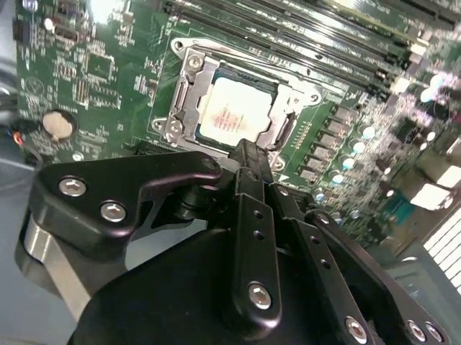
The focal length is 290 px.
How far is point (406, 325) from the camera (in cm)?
7.8
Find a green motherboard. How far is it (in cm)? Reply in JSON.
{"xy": [367, 70], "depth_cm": 18.2}
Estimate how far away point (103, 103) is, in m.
0.198
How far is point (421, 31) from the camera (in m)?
0.172
